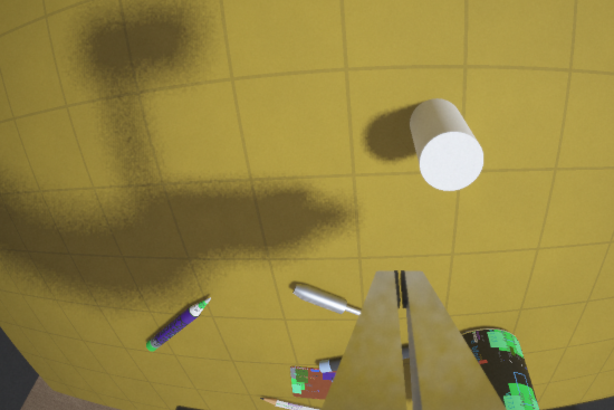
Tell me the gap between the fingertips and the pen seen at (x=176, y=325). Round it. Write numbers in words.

twenty-three centimetres

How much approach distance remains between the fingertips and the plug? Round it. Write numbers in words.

eight centimetres

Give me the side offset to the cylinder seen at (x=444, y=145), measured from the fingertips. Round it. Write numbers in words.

right: two centimetres

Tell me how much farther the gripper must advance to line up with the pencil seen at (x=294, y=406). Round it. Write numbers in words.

eight centimetres

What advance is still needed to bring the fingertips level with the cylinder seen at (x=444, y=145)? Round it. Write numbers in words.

five centimetres

